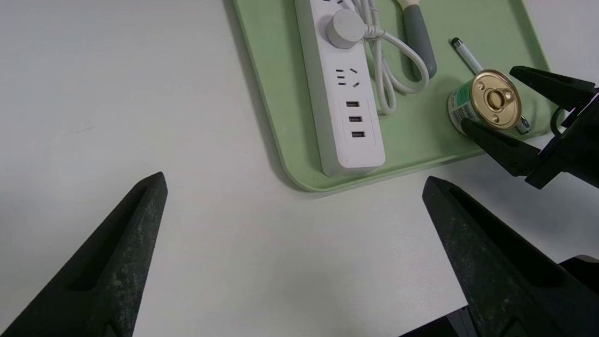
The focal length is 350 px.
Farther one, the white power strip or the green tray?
The green tray

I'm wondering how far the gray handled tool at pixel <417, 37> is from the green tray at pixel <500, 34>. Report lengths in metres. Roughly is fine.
0.15 m

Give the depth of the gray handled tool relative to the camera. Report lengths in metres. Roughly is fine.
0.36 m

